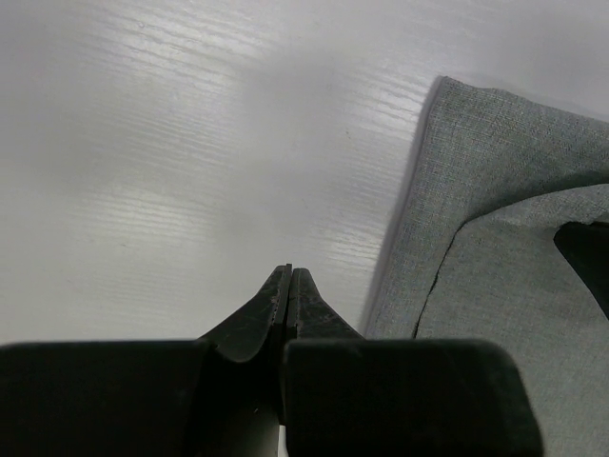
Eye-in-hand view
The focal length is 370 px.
quick check: the surface at [505, 291] or the surface at [453, 143] closer to cam?
Answer:
The surface at [453, 143].
quick check: the surface at [392, 319] or the surface at [257, 36] closer to cam?
Answer:
The surface at [257, 36].
quick check: the surface at [420, 237] or the surface at [291, 55] closer to cam?
Answer:
The surface at [291, 55].
